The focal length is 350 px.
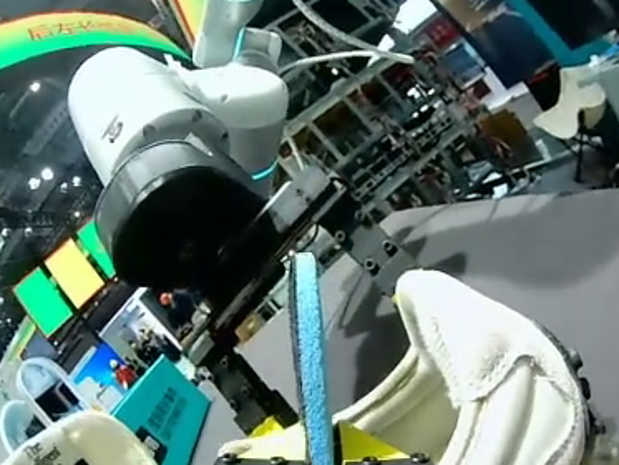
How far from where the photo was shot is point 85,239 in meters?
5.234

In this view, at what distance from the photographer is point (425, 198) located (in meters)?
2.450

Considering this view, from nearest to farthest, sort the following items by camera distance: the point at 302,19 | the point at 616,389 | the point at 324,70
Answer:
the point at 616,389 → the point at 302,19 → the point at 324,70

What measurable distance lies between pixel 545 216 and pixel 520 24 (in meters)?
4.039

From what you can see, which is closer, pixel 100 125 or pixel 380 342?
pixel 100 125

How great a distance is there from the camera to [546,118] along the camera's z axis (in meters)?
1.727

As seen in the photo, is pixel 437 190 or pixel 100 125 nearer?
pixel 100 125

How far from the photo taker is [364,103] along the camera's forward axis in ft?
7.809

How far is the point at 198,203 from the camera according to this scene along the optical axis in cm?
15.0

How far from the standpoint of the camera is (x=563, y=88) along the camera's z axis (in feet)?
5.314

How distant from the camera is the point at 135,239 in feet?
0.447

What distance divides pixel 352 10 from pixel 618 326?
2.780 m

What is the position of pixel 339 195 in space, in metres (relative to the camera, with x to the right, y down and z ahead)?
(0.014, -0.018, 0.172)

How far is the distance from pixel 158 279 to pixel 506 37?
447.0 centimetres

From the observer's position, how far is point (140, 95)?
22.0 centimetres

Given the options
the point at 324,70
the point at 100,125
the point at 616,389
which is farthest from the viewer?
the point at 324,70

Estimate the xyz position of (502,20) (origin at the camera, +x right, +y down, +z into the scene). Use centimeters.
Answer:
(208.2, -258.0, 307.8)

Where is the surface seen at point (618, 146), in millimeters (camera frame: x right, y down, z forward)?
(1828, -640, 1483)

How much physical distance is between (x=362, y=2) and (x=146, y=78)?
8.742ft

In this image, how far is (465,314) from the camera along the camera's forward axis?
99 millimetres

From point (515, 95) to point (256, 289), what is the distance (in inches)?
191.52

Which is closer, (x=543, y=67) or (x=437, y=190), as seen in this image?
(x=437, y=190)

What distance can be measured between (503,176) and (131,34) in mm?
5087
